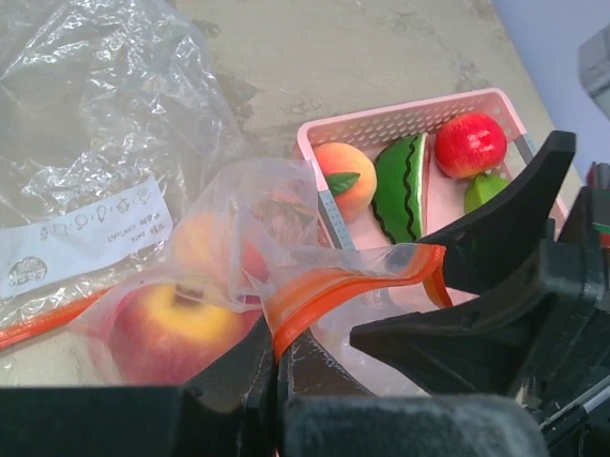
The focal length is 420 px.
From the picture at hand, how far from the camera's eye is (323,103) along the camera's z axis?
497 millimetres

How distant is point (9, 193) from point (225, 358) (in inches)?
13.30

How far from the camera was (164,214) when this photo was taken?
38.1 cm

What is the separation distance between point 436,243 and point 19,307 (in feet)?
1.013

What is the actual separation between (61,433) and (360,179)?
361 millimetres

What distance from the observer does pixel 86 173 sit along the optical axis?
0.362 metres

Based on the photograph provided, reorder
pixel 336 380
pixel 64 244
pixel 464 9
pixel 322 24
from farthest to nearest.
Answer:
pixel 464 9 → pixel 322 24 → pixel 64 244 → pixel 336 380

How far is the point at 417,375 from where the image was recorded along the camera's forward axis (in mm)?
189

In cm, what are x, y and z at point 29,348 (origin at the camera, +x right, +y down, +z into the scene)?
(-20.9, 9.1, 31.0)

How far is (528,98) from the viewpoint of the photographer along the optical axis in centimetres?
66.2

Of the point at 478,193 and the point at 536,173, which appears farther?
the point at 478,193

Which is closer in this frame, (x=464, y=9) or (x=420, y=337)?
(x=420, y=337)

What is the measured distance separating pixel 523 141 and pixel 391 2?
0.288 meters

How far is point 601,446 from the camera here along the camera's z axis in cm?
44.2

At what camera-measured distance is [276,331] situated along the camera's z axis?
0.112 meters

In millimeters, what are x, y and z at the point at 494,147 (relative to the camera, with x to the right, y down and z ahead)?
(217, -93, 475)

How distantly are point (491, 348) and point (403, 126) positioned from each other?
351mm

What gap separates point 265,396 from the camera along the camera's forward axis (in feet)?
0.229

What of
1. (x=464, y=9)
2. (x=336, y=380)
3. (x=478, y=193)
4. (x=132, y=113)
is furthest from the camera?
(x=464, y=9)

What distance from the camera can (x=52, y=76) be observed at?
385mm

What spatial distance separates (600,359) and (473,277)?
89 mm

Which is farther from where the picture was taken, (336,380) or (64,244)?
(64,244)

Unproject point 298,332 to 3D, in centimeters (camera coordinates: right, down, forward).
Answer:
(-0.2, 2.8, 11.0)
